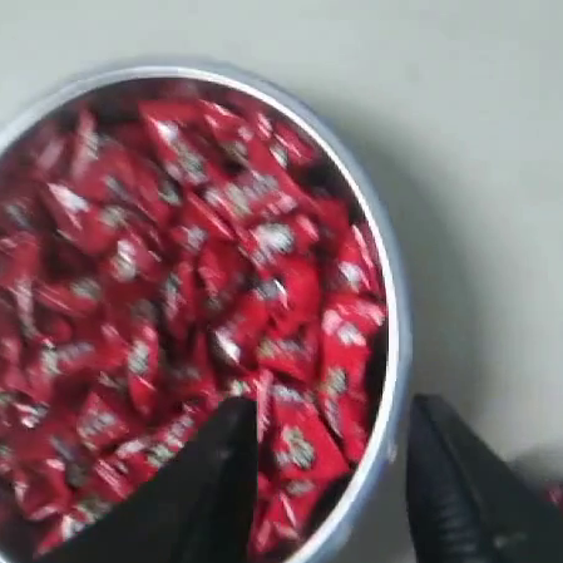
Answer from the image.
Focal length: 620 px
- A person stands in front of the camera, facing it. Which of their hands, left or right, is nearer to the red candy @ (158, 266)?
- right
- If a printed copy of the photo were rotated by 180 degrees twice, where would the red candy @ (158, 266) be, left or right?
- left
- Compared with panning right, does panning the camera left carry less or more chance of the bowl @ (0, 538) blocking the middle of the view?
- more
